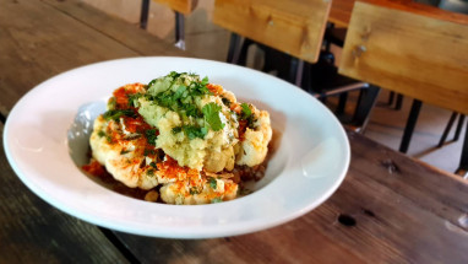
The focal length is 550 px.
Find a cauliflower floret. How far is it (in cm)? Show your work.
Pixel: (199, 192)
Endpoints: (161, 194), (237, 189)
Span in pixels = √((237 - 161)² + (194 - 189)²) = 76 px
Actual span ≈ 5.8 cm
Distance from the camera = focal length · actual span / span in pixels = 550 · 5.8 / 76 = 42.0 cm
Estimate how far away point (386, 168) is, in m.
0.534
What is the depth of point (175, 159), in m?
0.436
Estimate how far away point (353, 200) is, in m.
0.492
